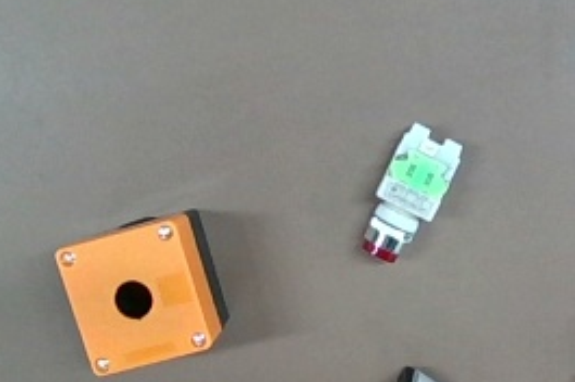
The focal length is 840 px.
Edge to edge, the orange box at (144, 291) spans 8.2 centimetres.
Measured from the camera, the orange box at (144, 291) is 48.5 centimetres away.
